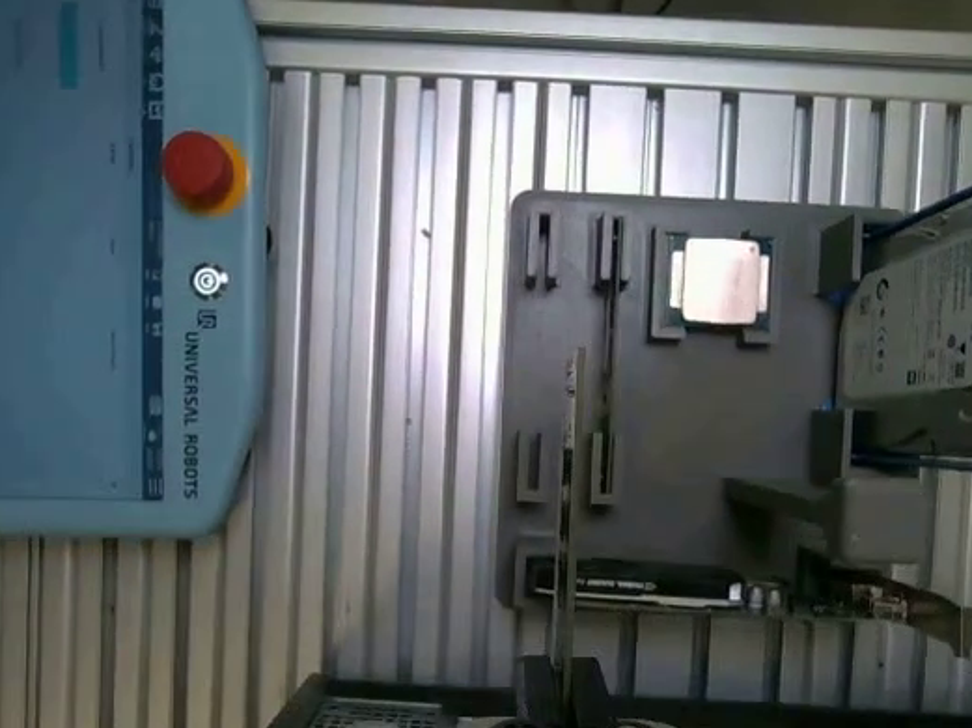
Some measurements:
| the red round button @ (196,163) measured width (cm) | 3.0 |
